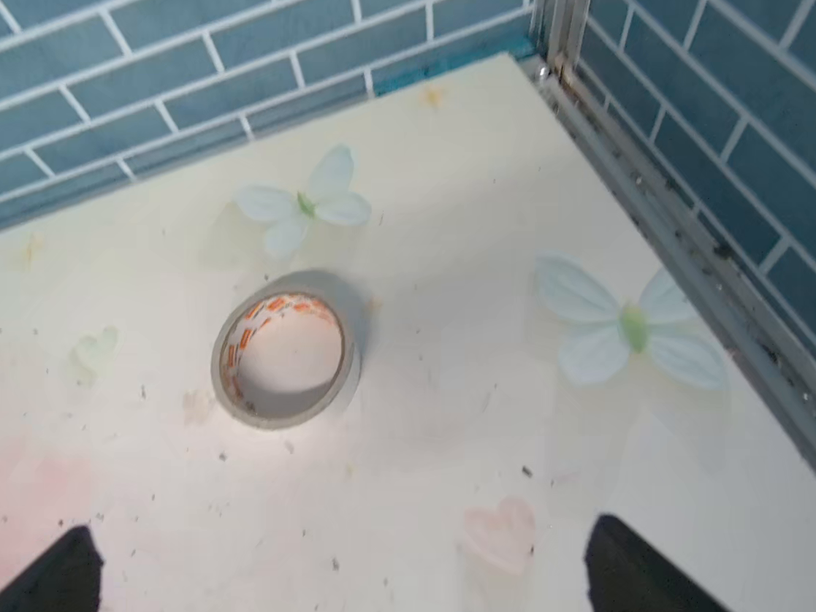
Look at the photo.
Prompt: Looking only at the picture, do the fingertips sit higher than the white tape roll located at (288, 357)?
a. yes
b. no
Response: b

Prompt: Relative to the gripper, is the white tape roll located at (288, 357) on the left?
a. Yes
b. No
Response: a

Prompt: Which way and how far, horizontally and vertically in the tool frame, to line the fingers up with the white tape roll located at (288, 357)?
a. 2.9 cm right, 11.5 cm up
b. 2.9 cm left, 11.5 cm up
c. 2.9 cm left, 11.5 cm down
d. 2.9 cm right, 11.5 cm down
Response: c

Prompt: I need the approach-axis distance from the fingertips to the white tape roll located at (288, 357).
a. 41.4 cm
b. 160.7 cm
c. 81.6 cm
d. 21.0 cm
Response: d

